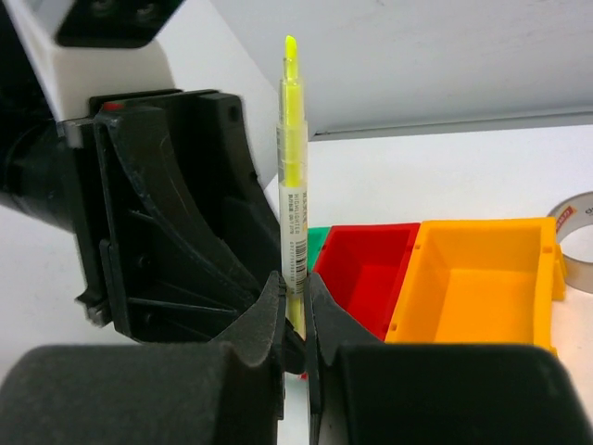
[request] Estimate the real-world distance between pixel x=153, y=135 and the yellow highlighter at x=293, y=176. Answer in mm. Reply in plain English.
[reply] Close to 55 mm.
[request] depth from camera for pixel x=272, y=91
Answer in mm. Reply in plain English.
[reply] Estimated at 888 mm.
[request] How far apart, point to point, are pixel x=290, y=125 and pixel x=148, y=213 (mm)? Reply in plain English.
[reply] They're about 69 mm apart.
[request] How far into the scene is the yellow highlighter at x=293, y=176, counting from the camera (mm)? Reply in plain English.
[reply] I'd say 120 mm.
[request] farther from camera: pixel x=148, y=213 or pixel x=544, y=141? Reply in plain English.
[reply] I think pixel x=544, y=141.
